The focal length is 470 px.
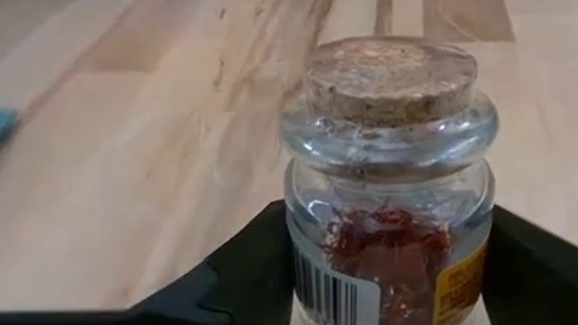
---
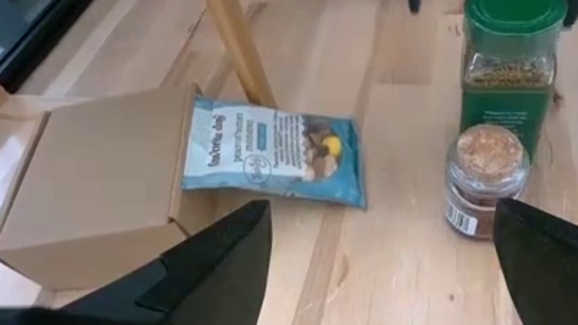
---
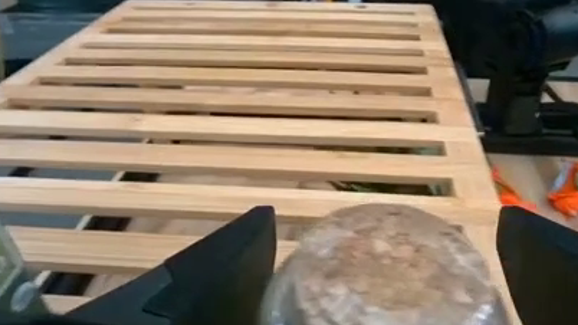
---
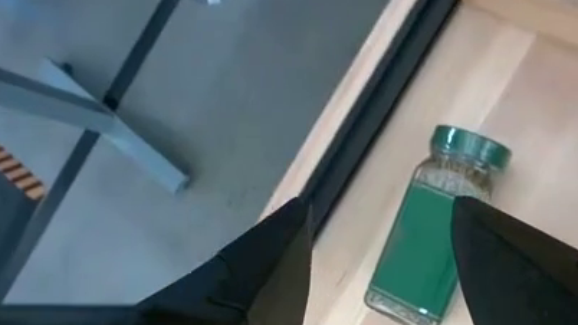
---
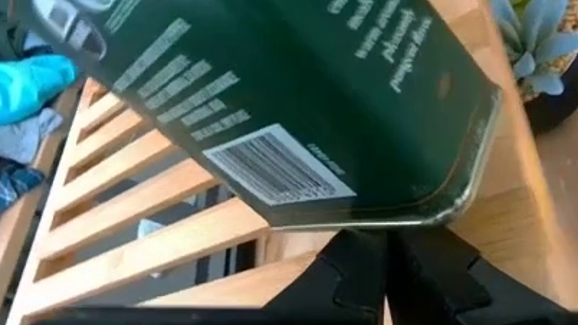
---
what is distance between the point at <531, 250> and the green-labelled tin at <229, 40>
2.6 in
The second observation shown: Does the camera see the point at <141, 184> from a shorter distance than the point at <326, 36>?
yes
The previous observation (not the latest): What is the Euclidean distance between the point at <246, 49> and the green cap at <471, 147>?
46.8 in
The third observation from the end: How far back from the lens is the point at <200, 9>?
14.2 in
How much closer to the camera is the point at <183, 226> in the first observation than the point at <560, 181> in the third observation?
10.1 in
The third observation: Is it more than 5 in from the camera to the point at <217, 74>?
yes
